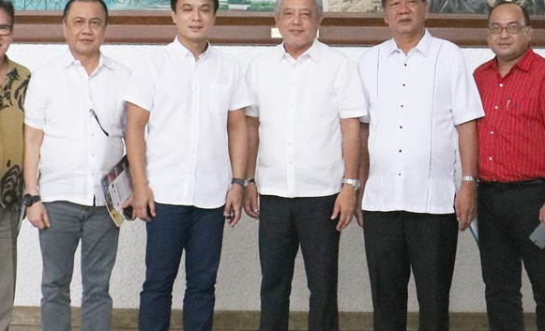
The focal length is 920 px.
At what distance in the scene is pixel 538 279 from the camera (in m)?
3.17

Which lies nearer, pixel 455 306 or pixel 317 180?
pixel 317 180

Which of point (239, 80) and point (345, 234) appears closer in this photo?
point (239, 80)

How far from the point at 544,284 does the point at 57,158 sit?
1.73 meters

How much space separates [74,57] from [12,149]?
39 cm

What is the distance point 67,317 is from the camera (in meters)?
3.29

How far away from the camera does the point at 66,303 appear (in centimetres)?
328

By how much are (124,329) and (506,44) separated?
226 centimetres

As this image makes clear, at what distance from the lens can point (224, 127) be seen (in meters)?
3.24

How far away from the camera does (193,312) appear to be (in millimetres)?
3247

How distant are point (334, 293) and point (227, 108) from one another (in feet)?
2.48

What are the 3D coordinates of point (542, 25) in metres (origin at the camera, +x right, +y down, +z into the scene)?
(1.24, -0.64, 4.22)

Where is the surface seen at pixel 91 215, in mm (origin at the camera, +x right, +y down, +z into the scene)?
(-628, 173, 3218)

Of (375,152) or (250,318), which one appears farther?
(250,318)

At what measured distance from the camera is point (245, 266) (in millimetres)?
4387

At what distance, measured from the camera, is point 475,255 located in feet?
14.3

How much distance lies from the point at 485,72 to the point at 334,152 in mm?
623

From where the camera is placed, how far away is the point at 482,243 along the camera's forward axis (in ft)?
10.8

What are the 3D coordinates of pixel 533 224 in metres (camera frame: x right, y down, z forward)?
(0.89, 0.20, 3.13)

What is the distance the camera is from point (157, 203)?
125 inches

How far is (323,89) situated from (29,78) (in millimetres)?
1039
